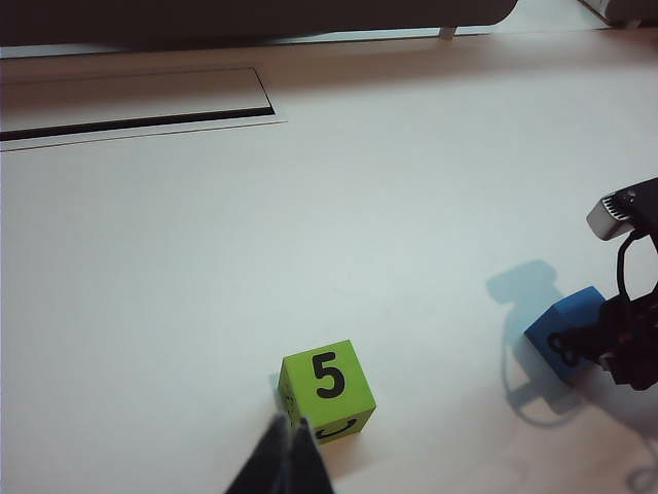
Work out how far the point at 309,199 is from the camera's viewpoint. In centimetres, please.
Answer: Roughly 48.0 cm.
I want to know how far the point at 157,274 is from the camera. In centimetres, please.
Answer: Roughly 40.0 cm.
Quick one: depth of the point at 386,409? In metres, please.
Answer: Roughly 0.360 m.
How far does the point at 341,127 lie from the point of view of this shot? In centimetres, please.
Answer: Roughly 55.8 cm.
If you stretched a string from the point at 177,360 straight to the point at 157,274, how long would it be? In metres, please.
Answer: Roughly 0.083 m.
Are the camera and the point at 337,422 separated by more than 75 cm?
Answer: No.
